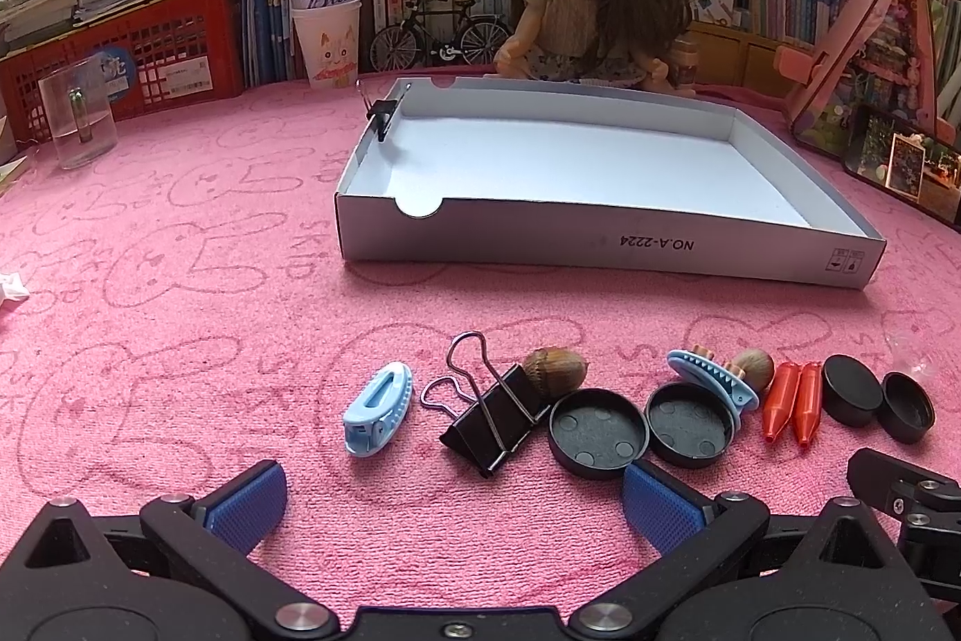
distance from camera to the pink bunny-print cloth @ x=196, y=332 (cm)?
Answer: 20.6 centimetres
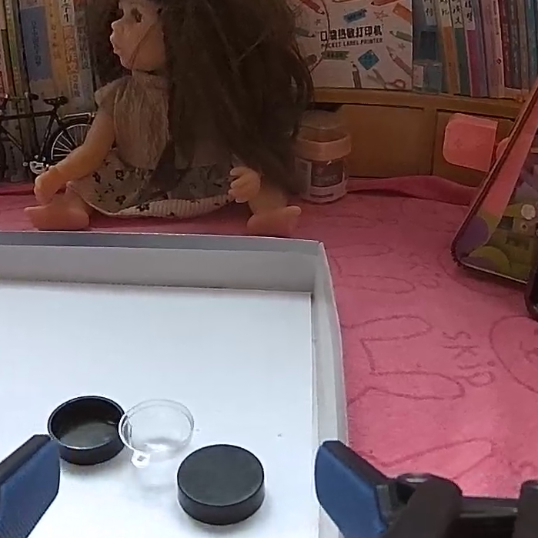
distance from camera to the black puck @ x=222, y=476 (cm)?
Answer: 21.0 centimetres
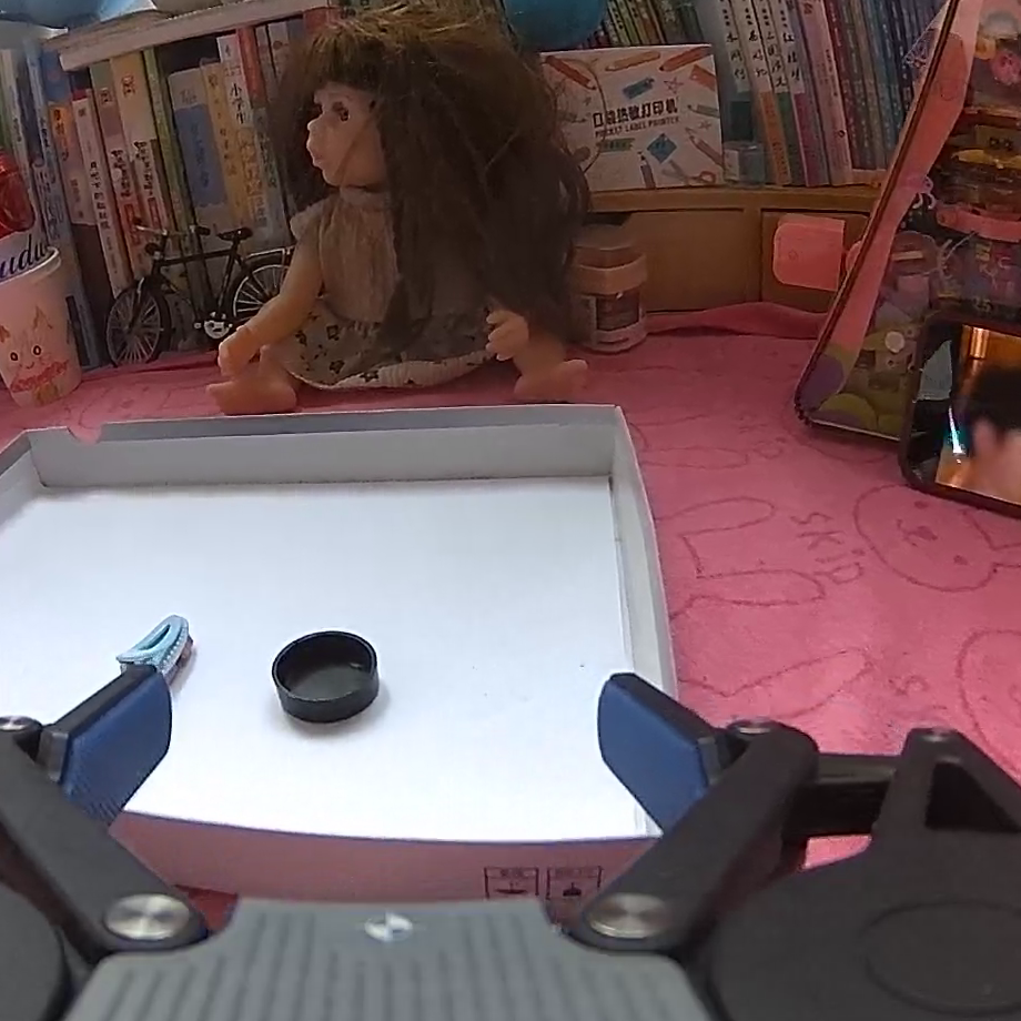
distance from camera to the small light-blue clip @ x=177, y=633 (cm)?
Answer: 28.0 centimetres
